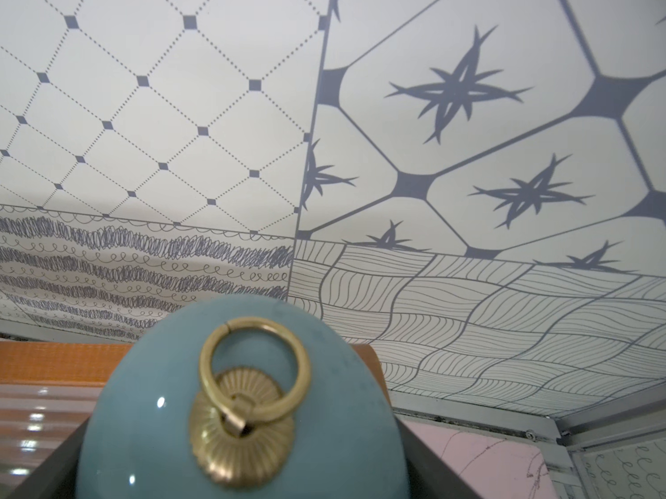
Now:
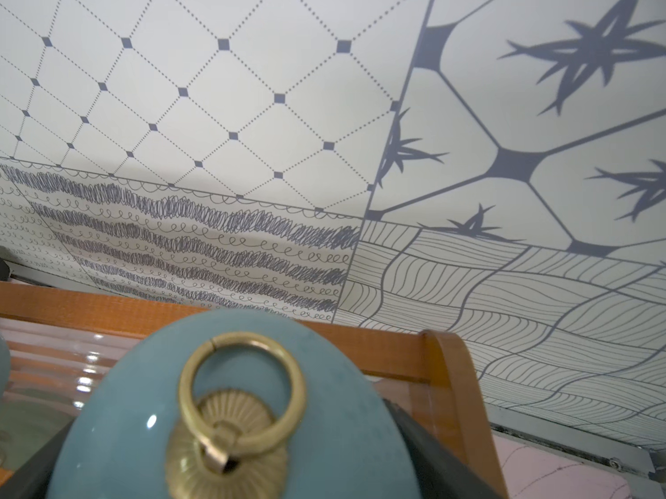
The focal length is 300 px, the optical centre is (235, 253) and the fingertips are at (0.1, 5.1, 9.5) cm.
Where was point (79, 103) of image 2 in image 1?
out of view
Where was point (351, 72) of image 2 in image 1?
[265, 108]
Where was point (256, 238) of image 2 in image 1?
[198, 263]
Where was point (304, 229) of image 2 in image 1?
[242, 251]
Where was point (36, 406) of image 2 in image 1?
out of view
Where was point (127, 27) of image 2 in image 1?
[42, 62]
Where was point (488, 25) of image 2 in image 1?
[373, 69]
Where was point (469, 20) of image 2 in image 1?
[357, 64]
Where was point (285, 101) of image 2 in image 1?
[208, 134]
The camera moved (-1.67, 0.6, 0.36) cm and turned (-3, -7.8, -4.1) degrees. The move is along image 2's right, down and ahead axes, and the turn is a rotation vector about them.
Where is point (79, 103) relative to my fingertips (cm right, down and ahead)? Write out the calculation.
In image 1: out of view, so can't triangulate
Depth by eye ≈ 24.7 cm
Right of the camera ≈ -12.9 cm
Down from the camera ≈ -11.5 cm
Offset = (right, down, depth) − fingertips = (-12.9, -11.5, 24.7) − (0.1, 5.1, 9.5) = (-13.0, -16.6, 15.2) cm
Would the fingertips close on that exact spot? no
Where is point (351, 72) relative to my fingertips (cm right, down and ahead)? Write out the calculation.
In image 1: (265, 108)
Lens distortion: small
Corrected for the turn = (265, 108) rotated by (3, 7.8, 4.1) degrees = (320, 88)
Parallax in x = 320 − 351 = -31 px
Pixels from centre = 320 − 235 = 85 px
Depth = (focal length × move right − pixels from centre × move ahead) / parallax = (300 × (-1.67) − 85 × 0.36) / (-31) = (-501 − 30.6) / (-31) = -531.6 / (-31) = 17.1 cm
Right of the camera ≈ 6.7 cm
Down from the camera ≈ -9.6 cm
Offset = (right, down, depth) − fingertips = (6.7, -9.6, 17.1) − (0.1, 5.1, 9.5) = (6.6, -14.7, 7.6) cm
Would the fingertips close on that exact spot? no
